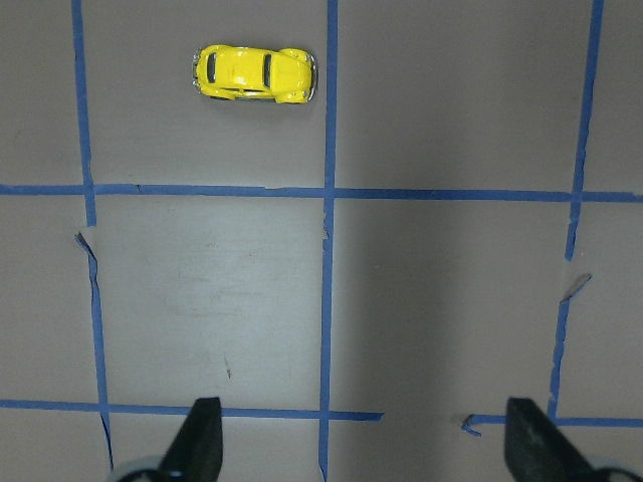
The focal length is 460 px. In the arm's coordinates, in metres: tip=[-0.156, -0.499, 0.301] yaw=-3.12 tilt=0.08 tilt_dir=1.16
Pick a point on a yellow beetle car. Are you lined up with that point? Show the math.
Yellow beetle car: pixel (228, 72)
Where the gripper would land: (347, 244)
Offset right in the picture ~ -0.107 m
Offset up in the picture ~ 0.160 m
Picture right, in the arm's axes = (cos(yaw), sin(yaw)) = (cos(-3.12), sin(-3.12)) = (-1.000, -0.022)
Picture up, in the arm's axes = (-sin(yaw), cos(yaw)) = (0.022, -1.000)
Move = offset right * picture right + offset up * picture up = -0.107 * (-1.000, -0.022) + 0.160 * (0.022, -1.000) = (0.111, -0.158) m
Target = tip + move = (-0.156, -0.499) + (0.111, -0.158) = (-0.045, -0.657) m
Length of the move = sqrt(0.111**2 + (-0.158)**2) = 0.193 m
Lined up (within 0.02 m)? 0.193 >= 0.02, so no
